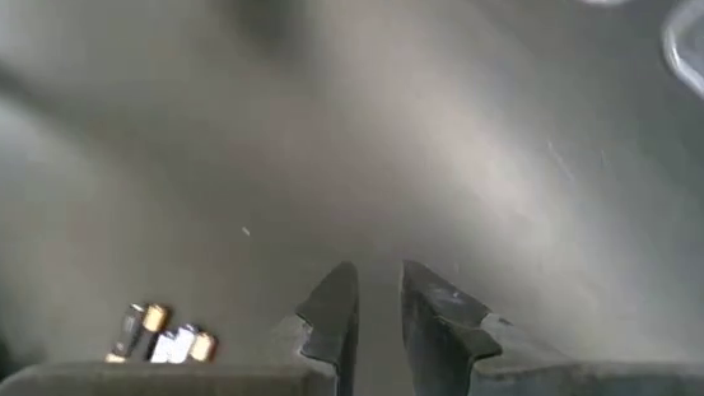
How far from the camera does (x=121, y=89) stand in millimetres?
315

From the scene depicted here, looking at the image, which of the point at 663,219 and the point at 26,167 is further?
the point at 26,167

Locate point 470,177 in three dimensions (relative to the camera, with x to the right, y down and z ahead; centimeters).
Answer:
(6.8, -1.2, 24.2)

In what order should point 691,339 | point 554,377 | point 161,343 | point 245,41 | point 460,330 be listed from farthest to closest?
point 245,41 > point 161,343 > point 691,339 > point 460,330 > point 554,377

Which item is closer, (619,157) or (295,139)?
(619,157)

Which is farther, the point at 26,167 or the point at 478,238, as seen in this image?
the point at 26,167

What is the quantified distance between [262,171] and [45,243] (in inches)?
7.35

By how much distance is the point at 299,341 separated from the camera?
6.4 centimetres

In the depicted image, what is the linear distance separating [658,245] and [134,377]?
0.251 metres

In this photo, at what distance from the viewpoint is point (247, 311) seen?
0.847 ft

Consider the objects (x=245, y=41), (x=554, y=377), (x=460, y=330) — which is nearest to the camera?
(x=554, y=377)

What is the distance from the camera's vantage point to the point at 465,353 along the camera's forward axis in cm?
6.2

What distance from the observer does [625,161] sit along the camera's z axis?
0.225m

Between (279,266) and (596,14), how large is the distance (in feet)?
0.781

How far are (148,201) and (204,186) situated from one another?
46mm

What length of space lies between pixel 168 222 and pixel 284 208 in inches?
3.43

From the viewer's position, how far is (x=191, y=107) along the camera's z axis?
0.972 feet

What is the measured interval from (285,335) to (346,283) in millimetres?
25

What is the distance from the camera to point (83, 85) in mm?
325

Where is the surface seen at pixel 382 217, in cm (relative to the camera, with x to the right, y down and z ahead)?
(1.8, 1.2, 25.0)

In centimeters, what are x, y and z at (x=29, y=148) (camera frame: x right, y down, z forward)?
(-26.4, -4.1, 32.7)

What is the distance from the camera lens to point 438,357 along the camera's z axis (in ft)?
0.240

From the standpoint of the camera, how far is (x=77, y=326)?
0.285m
